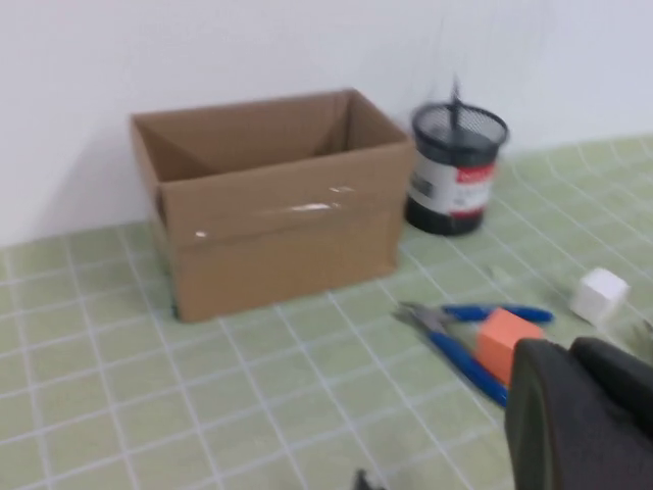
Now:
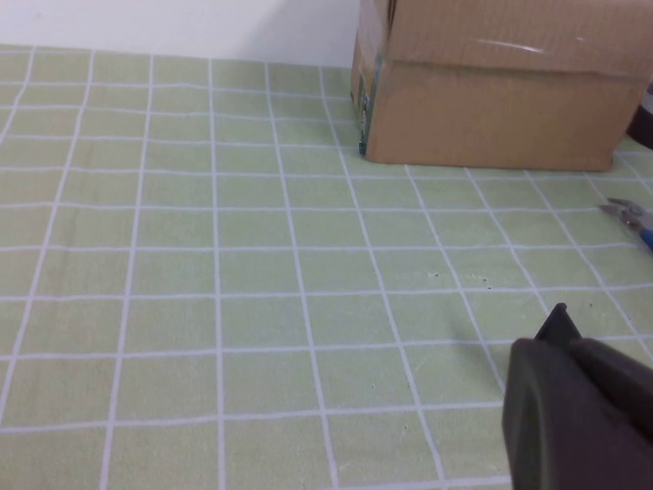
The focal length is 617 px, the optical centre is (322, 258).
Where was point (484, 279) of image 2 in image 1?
[306, 428]
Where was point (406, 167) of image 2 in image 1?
[220, 320]
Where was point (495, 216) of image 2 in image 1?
[307, 352]
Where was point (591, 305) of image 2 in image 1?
[399, 426]
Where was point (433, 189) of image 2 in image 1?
[248, 338]
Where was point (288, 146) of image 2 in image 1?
[102, 329]
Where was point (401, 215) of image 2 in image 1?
[223, 379]
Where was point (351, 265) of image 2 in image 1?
[183, 455]
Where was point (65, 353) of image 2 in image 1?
out of view
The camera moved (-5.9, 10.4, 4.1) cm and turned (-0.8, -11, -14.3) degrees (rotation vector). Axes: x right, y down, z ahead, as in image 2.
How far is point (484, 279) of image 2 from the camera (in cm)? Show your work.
In image 1: (306, 428)
Lens distortion: small
With the camera's turn undone = (306, 428) rotated by (0.8, 11, 14.3) degrees = (383, 426)
Shift in y = 426 - 279 = 147 px
Pixels from centre = 426 - 258 = 168 px
Depth = (focal length * move down - pixels from centre * move ahead) / shift = (617 * 10.4 - 168 * 4.1) / 147 = (6416.8 - 688.8) / 147 = 5728 / 147 = 39.0 cm
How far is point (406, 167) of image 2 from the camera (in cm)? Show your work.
In image 1: (220, 320)
Lens distortion: small
With the camera's turn undone = (220, 320) rotated by (0.8, 11, 14.3) degrees = (327, 298)
Shift in y = 298 - 167 = 131 px
Pixels from centre = 298 - 258 = 40 px
Depth = (focal length * move down - pixels from centre * move ahead) / shift = (617 * 10.4 - 40 * 4.1) / 131 = (6416.8 - 164) / 131 = 6252.8 / 131 = 47.7 cm
